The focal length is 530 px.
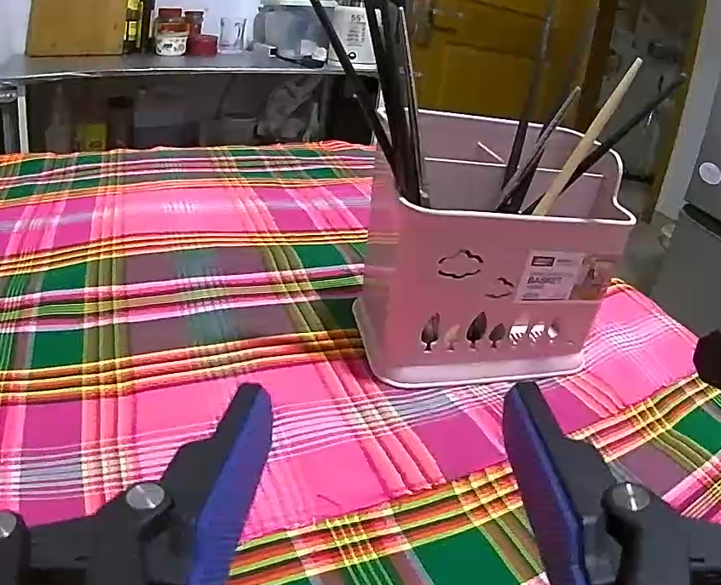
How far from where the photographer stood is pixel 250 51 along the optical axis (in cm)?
151.7

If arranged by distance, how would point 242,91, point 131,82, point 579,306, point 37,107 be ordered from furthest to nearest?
point 242,91, point 131,82, point 37,107, point 579,306

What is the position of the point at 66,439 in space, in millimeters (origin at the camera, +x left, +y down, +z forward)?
(147, 75, 225)

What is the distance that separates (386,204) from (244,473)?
208 mm

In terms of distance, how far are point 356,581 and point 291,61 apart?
1.431m

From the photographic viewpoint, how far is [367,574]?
0.193m

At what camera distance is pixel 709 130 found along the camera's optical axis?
93.3cm

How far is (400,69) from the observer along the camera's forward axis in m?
0.229

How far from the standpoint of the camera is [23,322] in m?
0.292

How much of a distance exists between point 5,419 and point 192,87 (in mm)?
1490

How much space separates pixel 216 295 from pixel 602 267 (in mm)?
252

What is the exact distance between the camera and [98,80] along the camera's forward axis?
131.7 centimetres

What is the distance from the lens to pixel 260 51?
1539mm

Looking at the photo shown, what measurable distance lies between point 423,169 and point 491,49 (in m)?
1.632

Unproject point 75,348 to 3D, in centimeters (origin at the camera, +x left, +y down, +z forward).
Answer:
(17.2, 3.6, 28.3)

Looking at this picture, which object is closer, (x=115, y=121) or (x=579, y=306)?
(x=579, y=306)

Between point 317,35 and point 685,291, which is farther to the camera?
point 317,35

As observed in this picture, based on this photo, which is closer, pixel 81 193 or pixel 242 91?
pixel 81 193

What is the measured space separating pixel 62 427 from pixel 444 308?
21.4 centimetres

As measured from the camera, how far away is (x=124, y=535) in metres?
0.069

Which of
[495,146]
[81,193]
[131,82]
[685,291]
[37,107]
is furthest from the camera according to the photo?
[131,82]

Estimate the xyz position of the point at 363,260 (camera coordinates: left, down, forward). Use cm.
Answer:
(-0.2, -2.6, 42.3)

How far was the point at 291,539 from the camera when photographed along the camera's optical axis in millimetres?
203
